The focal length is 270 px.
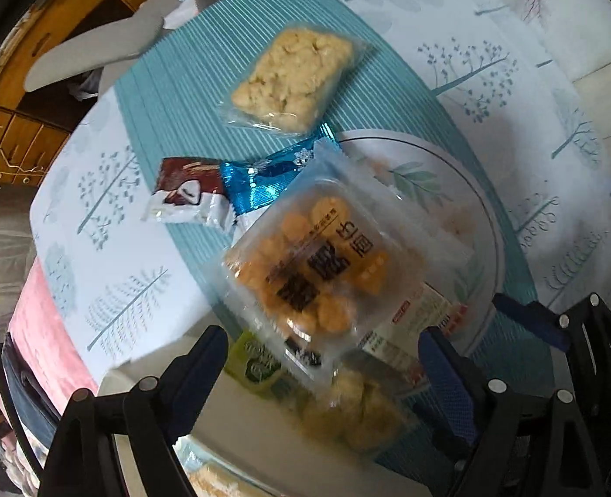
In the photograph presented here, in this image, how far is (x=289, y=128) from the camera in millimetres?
154

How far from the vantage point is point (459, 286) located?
0.173 metres

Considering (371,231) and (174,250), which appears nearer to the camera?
(371,231)

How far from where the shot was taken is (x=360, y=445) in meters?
0.161

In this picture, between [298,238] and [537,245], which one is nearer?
[298,238]

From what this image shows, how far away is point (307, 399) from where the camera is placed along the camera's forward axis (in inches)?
6.54

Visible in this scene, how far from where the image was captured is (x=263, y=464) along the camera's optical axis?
0.113m

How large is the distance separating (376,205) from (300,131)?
0.069 meters

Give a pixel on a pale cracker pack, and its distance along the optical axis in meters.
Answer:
[291,76], 0.149 meters

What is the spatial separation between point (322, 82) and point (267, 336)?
160 millimetres

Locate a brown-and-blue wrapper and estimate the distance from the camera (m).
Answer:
(217, 189), 0.168 m

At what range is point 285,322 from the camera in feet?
0.455

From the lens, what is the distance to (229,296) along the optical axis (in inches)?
7.44

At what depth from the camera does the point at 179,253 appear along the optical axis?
0.627 feet

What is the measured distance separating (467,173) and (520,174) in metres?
0.056

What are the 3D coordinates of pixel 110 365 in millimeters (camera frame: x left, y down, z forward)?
(207, 119, 207)

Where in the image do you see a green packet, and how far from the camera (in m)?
(257, 363), 0.171 m

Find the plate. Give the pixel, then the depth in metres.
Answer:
[474, 189], 0.168 metres

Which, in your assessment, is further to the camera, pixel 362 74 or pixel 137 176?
pixel 137 176

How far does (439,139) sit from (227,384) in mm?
230

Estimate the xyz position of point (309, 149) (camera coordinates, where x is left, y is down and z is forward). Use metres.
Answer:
(-0.002, -0.061, 0.159)
